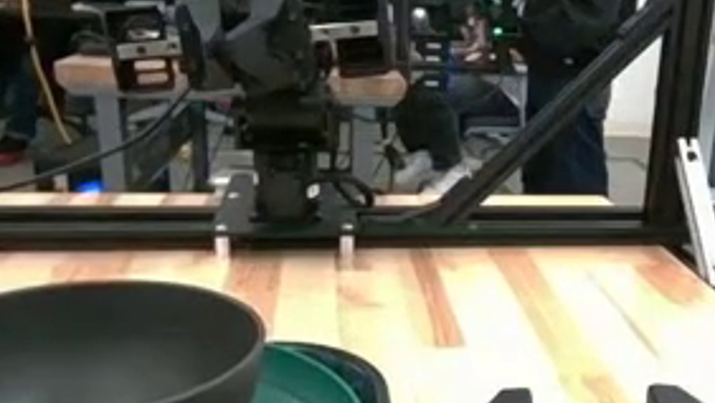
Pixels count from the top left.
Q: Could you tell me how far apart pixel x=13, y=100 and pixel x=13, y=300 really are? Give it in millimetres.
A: ~5201 millimetres
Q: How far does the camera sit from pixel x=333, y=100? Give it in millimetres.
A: ~702 millimetres
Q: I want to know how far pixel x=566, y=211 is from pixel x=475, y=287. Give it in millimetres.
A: ~209 millimetres
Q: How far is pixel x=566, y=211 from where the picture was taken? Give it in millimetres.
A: ~847 millimetres
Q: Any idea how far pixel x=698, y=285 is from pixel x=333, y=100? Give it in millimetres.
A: ~354 millimetres
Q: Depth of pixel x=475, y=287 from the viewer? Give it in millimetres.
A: ~688 millimetres
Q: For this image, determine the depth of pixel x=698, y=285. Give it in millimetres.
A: ~688 millimetres
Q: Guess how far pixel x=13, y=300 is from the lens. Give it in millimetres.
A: ~424 millimetres
